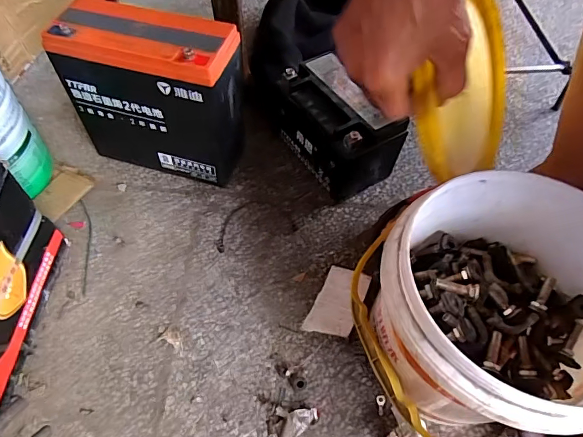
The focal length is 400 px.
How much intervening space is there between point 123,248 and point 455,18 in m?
0.38

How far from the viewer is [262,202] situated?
489 mm

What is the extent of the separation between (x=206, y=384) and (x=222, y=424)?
39mm

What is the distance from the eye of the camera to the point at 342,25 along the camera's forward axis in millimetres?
292

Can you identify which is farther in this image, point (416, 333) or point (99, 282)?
point (99, 282)

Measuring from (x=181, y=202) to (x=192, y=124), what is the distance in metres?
0.10

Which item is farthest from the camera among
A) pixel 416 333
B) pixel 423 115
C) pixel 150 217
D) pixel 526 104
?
pixel 526 104

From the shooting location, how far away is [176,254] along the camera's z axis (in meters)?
0.44

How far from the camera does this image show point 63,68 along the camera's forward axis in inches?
15.90

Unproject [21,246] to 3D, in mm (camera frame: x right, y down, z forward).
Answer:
(-254, 27, 357)

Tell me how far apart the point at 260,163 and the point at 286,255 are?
5.50 inches

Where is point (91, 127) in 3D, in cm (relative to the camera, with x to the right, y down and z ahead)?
(-24.2, -10.9, 47.2)

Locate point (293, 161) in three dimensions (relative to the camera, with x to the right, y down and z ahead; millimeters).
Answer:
(1, -74, 531)

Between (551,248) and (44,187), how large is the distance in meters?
0.53

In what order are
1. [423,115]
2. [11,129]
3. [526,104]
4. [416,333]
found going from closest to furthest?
[416,333], [423,115], [11,129], [526,104]

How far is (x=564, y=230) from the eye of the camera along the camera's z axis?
326mm

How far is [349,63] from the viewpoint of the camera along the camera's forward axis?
292 millimetres

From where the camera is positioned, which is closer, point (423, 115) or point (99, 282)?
point (423, 115)

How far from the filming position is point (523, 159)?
1.801ft

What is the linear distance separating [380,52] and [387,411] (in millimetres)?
302

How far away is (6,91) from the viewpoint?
381 millimetres

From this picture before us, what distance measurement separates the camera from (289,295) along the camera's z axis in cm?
42.5

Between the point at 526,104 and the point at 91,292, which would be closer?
the point at 91,292
